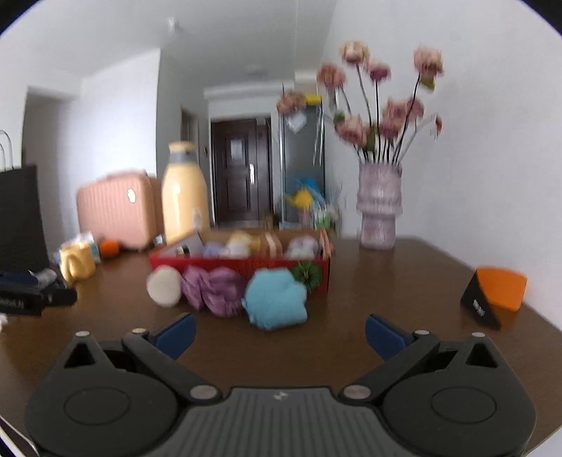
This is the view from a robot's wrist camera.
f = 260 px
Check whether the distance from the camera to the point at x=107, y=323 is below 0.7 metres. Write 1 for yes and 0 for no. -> 1
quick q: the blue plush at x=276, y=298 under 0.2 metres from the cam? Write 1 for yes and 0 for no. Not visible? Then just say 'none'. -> 0
